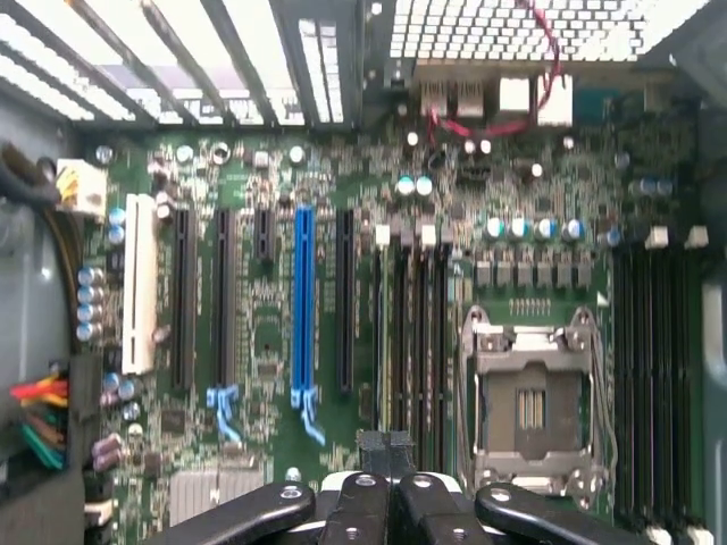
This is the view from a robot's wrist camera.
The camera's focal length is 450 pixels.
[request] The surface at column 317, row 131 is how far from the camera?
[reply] The depth is 23.3 cm.
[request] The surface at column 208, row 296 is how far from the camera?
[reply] The depth is 22.9 cm.
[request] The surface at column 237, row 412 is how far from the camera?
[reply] The depth is 22.7 cm.
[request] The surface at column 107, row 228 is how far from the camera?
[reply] The depth is 22.9 cm.
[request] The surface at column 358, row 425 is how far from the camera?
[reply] The depth is 22.7 cm.
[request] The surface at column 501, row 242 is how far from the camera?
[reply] The depth is 23.2 cm.
